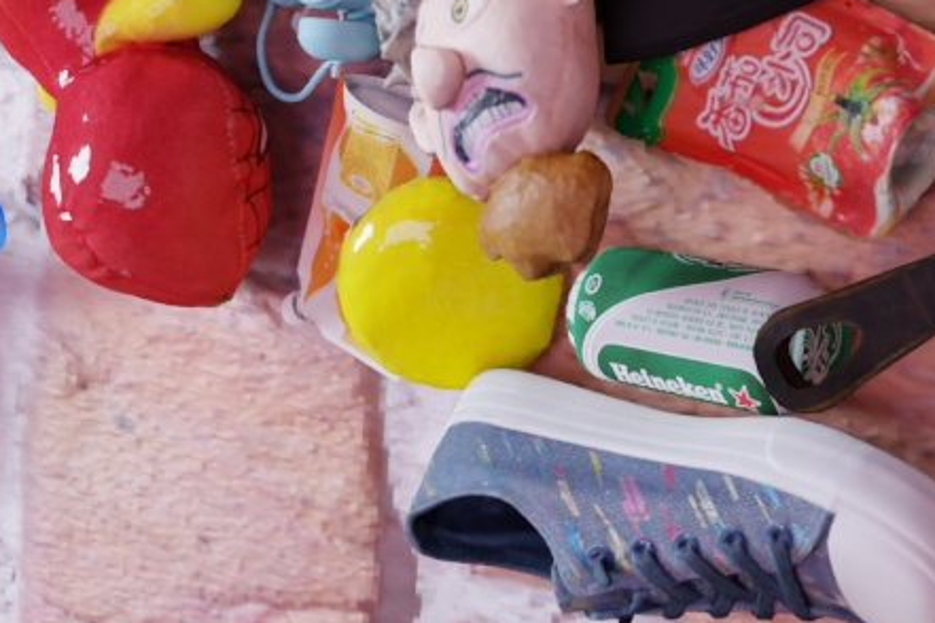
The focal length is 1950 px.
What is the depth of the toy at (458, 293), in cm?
79.0
